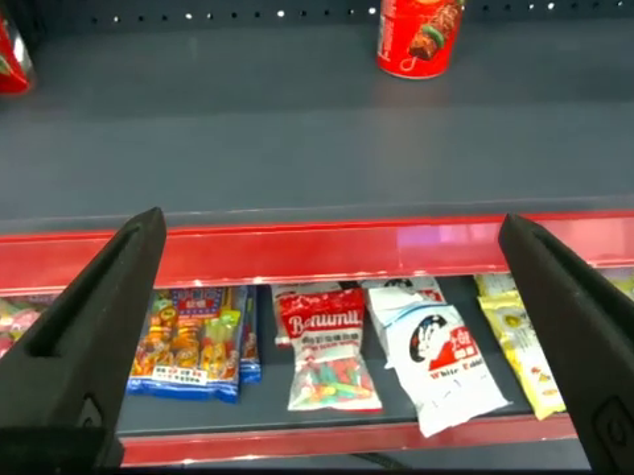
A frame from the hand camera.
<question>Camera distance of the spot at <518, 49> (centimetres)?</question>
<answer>43.1 centimetres</answer>
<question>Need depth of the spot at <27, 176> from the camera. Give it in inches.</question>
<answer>11.4 inches</answer>
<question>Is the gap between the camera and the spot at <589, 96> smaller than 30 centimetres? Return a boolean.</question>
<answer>false</answer>
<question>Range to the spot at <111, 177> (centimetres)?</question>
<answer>28.7 centimetres</answer>
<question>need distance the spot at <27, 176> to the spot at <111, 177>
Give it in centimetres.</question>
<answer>6.0 centimetres</answer>
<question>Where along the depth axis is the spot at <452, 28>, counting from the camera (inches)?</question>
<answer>14.1 inches</answer>
